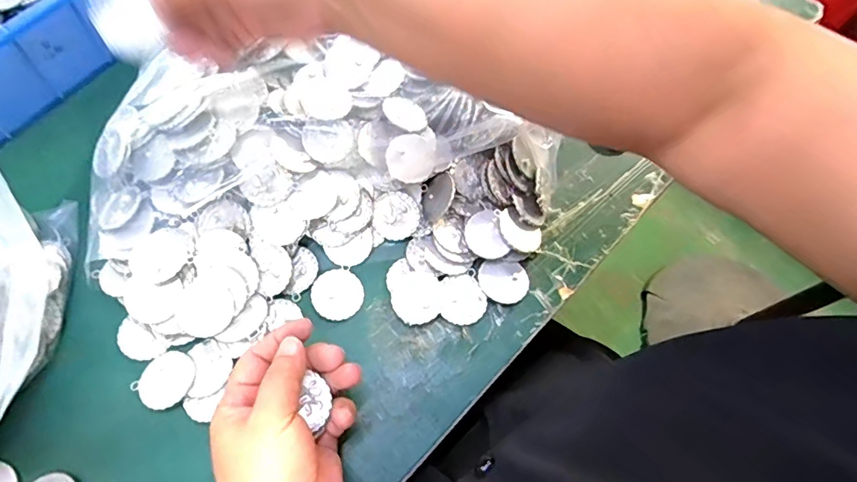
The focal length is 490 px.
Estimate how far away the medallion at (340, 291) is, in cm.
36.0
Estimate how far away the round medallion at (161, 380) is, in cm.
32.8
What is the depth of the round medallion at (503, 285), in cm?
36.6
